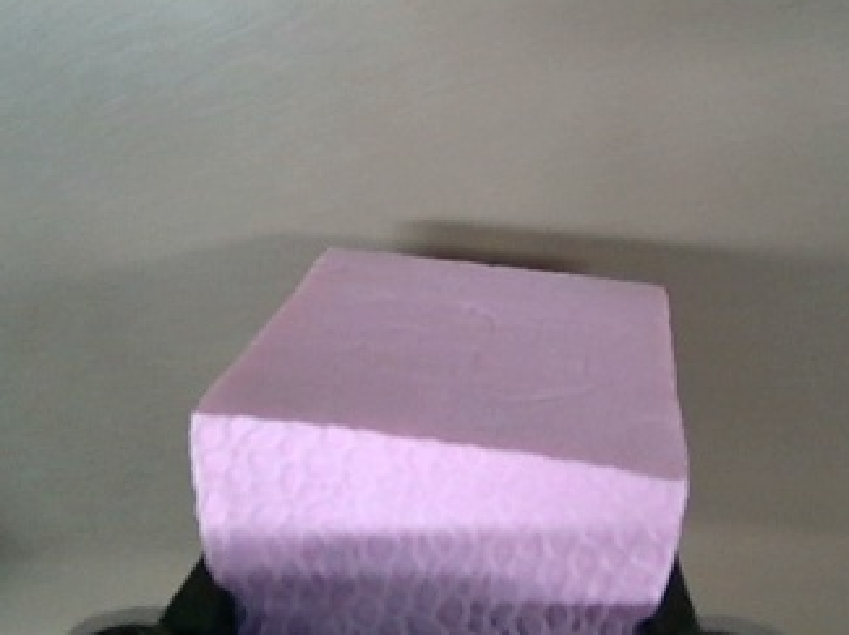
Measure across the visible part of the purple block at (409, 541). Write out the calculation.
True size: about 5.8 cm
Endpoints: (200, 518), (667, 570)
Size in pixels = sqrt((667 - 200)^2 + (570 - 518)^2) = 470 px
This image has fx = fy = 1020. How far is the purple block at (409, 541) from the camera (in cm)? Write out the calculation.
Distance = focal length * true size / size in pixels = 1020 * 5.8 / 470 = 12.6 cm
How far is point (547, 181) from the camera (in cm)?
20.2
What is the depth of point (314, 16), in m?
0.197
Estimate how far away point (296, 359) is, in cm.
13.7
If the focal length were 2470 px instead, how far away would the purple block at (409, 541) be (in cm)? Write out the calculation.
Distance = focal length * true size / size in pixels = 2470 * 5.8 / 470 = 30.5 cm
